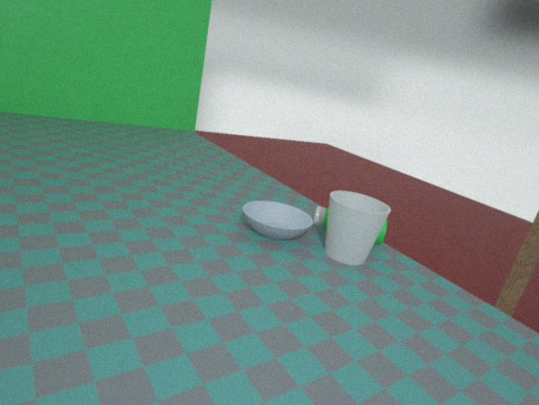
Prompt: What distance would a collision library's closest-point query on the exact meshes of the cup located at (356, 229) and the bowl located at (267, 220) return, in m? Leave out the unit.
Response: 0.022

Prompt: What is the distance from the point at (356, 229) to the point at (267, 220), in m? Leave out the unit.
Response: 0.151

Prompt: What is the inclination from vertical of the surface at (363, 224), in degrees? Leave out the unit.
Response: 9

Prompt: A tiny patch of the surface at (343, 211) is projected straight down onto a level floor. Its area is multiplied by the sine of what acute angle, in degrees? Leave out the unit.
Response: 9

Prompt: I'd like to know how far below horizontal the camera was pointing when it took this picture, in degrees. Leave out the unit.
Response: 19

